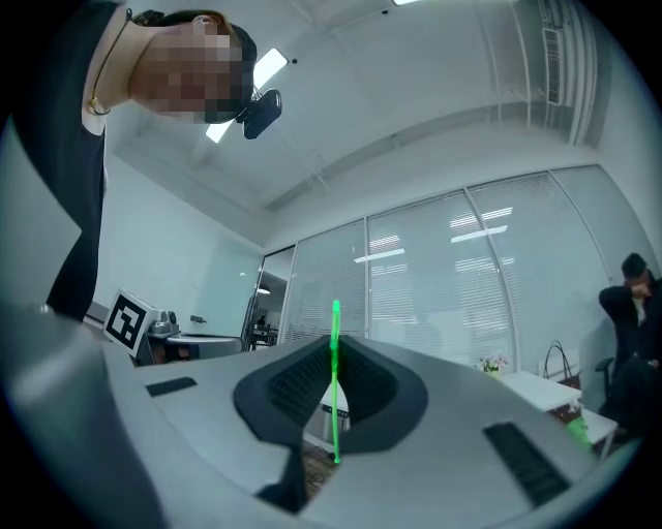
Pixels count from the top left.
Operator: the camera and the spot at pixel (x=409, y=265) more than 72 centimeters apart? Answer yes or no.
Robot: Yes.
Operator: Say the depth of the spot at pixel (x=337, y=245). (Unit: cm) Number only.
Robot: 173.7
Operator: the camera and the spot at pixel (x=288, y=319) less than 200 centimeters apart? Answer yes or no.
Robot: Yes.
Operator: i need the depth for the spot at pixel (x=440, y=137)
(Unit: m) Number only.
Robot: 1.502
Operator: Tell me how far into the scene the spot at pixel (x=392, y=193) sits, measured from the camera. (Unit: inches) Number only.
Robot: 62.6
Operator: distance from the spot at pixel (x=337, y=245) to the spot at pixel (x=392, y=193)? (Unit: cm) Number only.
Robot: 84.7
